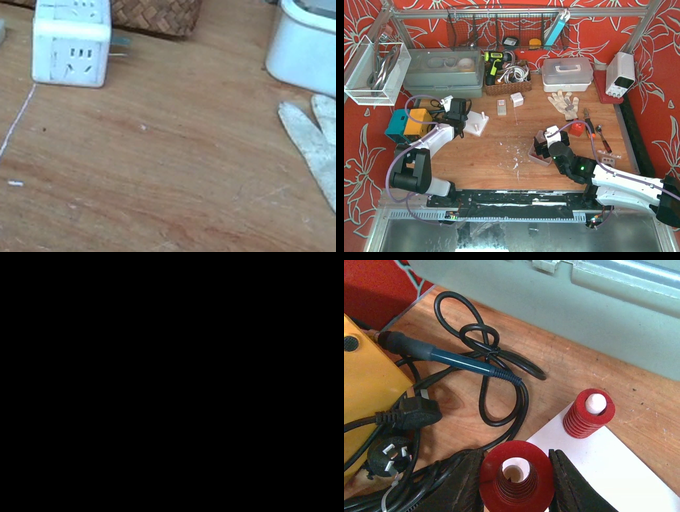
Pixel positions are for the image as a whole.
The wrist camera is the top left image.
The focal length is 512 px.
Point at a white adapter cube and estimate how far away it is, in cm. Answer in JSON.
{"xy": [71, 36], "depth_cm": 37.3}
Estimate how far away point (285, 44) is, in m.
0.428
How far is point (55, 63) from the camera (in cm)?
39.1
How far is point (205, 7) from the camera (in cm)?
52.9
